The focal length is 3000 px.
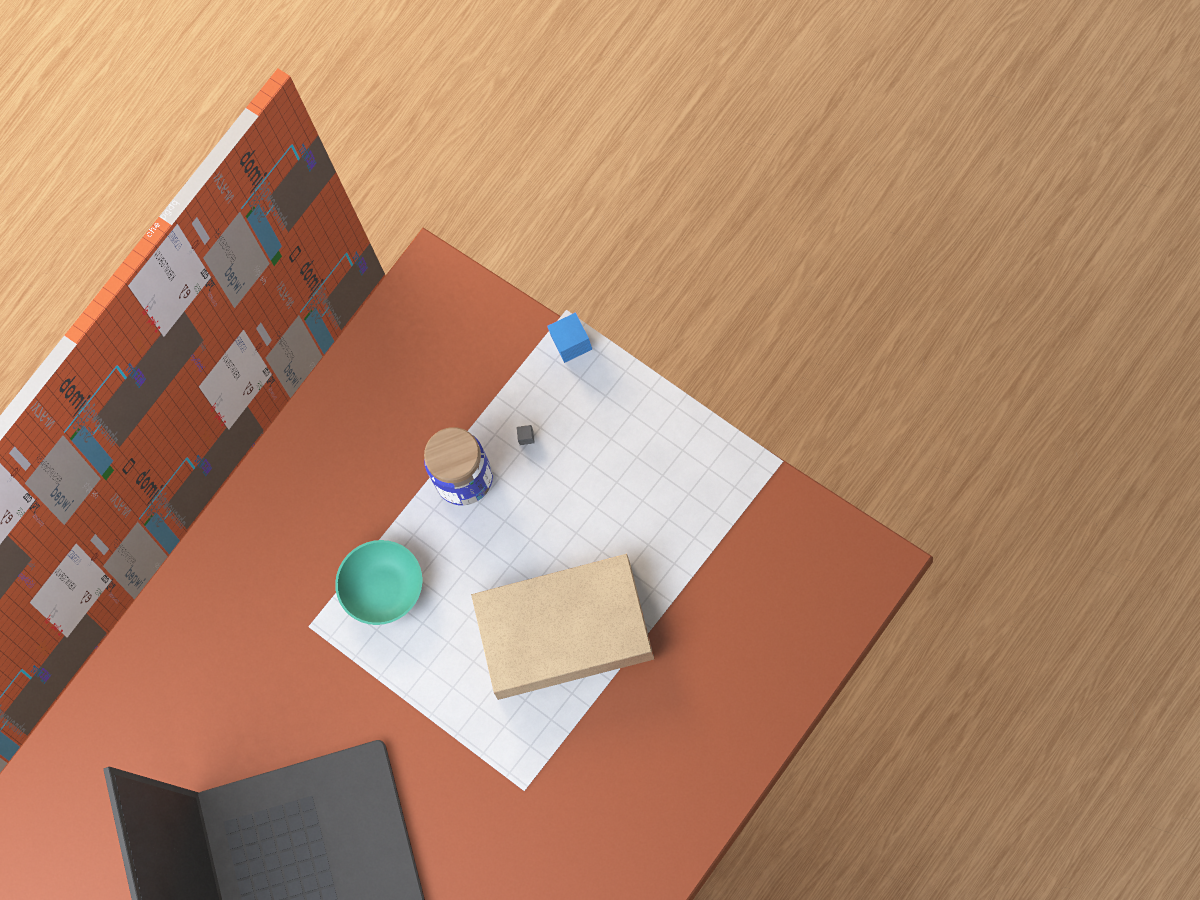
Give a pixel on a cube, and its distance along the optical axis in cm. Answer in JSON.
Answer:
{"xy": [525, 435], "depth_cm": 370.0}

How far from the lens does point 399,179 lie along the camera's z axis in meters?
4.695

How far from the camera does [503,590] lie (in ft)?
11.877

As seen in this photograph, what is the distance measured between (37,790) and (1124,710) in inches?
62.02

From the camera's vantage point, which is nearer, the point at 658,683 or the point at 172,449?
the point at 658,683

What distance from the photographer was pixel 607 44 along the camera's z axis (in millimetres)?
4730

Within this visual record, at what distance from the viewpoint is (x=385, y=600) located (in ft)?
12.032

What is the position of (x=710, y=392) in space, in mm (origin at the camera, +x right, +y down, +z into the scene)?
(167, -87, 4522)

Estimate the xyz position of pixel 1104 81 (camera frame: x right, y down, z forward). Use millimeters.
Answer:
(776, -567, 4613)

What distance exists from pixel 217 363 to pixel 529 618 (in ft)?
2.038

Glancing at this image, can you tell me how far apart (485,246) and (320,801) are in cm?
129.4

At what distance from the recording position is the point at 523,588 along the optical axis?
11.871ft

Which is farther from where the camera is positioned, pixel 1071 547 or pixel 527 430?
pixel 1071 547

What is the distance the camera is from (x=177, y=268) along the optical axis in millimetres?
3683

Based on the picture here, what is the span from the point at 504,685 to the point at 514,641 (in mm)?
55

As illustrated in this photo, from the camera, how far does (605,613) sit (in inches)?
141.59

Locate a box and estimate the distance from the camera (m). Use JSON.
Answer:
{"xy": [562, 627], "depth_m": 3.597}

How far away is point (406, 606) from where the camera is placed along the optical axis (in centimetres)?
365.1

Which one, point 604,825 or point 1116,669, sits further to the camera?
point 1116,669
